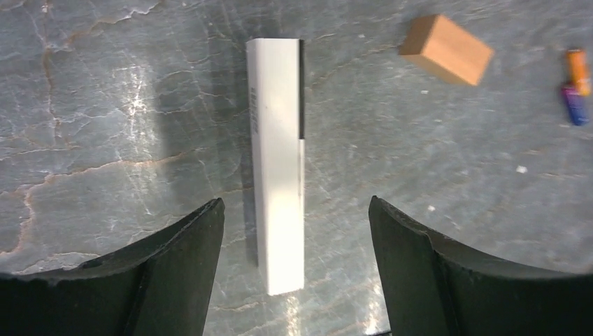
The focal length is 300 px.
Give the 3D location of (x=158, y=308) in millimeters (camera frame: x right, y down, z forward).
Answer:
(-37, 37, 78)

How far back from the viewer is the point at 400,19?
191 mm

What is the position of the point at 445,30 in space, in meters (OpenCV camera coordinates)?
(0.085, -0.081, 0.176)

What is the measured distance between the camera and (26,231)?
163 mm

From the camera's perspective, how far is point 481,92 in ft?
0.749

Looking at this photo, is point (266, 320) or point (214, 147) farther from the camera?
point (266, 320)

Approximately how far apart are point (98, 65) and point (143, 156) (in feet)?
0.167

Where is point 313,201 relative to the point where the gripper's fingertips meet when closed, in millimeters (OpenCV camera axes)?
(11, 4, 64)

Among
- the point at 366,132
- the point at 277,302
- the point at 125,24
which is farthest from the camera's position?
the point at 277,302

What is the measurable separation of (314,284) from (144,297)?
18.3 centimetres

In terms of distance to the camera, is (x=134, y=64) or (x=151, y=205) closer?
(x=134, y=64)

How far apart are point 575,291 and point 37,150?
8.21 inches

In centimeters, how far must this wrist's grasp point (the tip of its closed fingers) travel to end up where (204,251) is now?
5.0

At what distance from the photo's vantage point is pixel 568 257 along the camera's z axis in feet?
1.111

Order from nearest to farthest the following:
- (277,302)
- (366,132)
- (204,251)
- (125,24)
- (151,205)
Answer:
(204,251) < (125,24) < (151,205) < (366,132) < (277,302)

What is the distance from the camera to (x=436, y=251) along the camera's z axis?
8.4 centimetres

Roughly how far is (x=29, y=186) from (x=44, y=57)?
6.7 cm

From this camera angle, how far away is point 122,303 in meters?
0.062

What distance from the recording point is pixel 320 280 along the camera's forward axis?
23.7cm

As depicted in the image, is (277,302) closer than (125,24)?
No

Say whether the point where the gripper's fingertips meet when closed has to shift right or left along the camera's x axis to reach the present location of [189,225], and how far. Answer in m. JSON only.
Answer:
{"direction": "left", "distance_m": 0.037}

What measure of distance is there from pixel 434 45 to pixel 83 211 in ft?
0.735

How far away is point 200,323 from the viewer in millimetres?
112

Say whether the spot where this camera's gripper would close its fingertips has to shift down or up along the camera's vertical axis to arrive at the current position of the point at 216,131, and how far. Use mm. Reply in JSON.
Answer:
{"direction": "up", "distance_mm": 41}

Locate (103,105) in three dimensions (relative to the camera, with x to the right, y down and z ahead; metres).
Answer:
(-0.103, -0.033, 0.156)

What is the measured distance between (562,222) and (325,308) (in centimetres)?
27.0

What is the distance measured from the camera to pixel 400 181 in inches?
9.08
